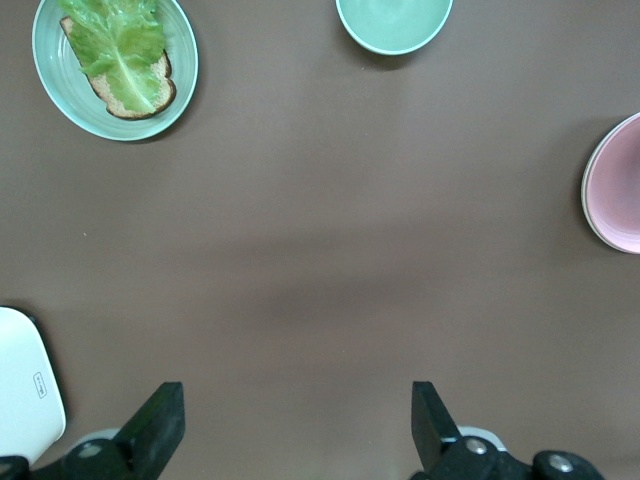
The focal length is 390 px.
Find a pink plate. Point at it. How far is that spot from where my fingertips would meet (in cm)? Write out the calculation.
Where the fingertips would meet: at (298, 390), depth ≈ 16.4 cm
Pink plate: at (615, 185), depth ≈ 52.4 cm
Forward = object depth - fingertip depth = 52.4 - 16.4 = 36.0 cm
Right of the fingertips ≈ 40.9 cm
Down from the fingertips ≈ -14.2 cm
Straight-line distance = sqrt(forward^2 + right^2 + down^2) = sqrt(36.0^2 + 40.9^2 + (-14.2)^2) = 56.3 cm
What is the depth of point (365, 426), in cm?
62.2
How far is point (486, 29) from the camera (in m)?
0.491
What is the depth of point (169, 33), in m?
0.483
